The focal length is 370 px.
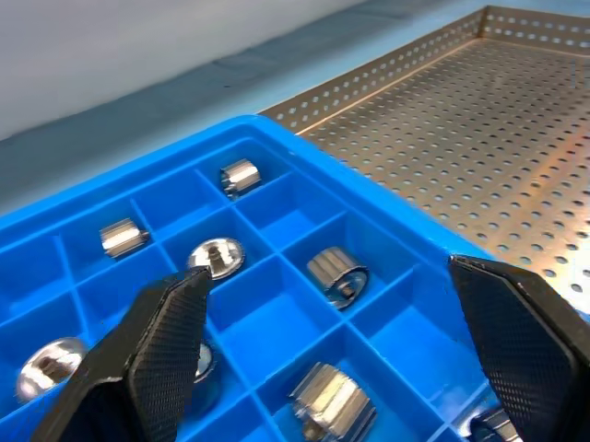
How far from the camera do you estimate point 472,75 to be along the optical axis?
0.416 metres

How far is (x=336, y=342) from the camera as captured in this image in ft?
0.573

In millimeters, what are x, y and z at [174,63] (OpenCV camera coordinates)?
(-171, -230, 513)

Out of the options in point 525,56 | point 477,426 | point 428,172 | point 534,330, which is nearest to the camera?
point 534,330

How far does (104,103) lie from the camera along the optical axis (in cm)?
47.5

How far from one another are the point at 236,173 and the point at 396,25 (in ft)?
1.523

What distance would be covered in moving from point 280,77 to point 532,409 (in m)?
0.472

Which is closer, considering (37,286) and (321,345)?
(321,345)

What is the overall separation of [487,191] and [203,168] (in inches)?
8.55

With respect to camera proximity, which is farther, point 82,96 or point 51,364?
point 82,96

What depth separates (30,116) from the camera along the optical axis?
431mm

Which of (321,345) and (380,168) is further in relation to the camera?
(380,168)

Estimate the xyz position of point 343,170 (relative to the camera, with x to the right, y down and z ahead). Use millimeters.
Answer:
(30, -33, 225)

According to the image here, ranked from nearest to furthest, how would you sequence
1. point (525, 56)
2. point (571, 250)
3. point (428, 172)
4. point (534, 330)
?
point (534, 330) → point (571, 250) → point (428, 172) → point (525, 56)

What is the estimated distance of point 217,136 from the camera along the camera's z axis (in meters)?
0.271

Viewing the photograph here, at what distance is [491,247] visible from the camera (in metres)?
0.237

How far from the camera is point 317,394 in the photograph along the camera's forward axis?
0.491 feet

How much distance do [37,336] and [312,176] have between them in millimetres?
184

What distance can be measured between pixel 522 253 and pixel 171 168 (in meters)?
0.245

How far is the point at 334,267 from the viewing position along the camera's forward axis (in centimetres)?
19.4

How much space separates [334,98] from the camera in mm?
390

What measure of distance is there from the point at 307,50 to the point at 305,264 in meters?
0.421

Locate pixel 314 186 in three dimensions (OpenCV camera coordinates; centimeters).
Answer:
(1.3, -2.5, 24.1)
